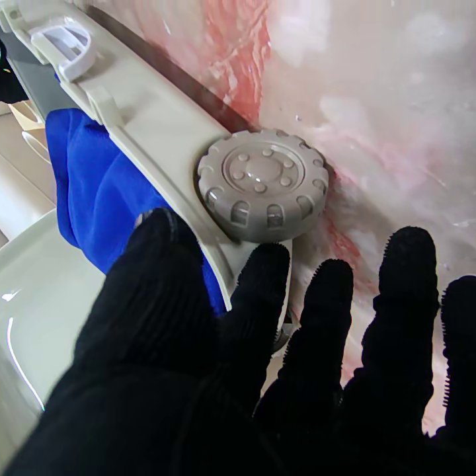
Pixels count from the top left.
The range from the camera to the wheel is 150 millimeters.
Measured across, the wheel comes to 56 millimeters.
